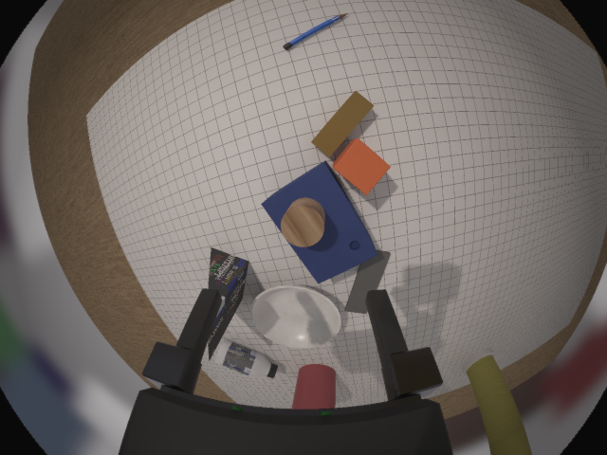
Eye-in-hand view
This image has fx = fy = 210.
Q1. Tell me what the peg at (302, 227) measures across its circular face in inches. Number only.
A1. 1.4

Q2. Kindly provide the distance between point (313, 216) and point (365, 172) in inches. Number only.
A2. 2.4

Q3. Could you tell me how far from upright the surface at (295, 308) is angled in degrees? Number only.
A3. 90

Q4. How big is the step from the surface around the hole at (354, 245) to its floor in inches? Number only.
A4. 0.2

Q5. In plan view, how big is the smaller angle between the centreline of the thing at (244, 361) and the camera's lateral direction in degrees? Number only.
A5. 21

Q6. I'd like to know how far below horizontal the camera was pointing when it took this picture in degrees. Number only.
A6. 68

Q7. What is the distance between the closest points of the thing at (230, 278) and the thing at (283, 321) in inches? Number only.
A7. 0.8

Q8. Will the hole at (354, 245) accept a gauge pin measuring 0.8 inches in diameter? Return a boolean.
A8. false

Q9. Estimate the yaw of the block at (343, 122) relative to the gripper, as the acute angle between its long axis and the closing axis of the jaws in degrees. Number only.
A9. 51

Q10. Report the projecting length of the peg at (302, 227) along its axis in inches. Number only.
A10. 1.1

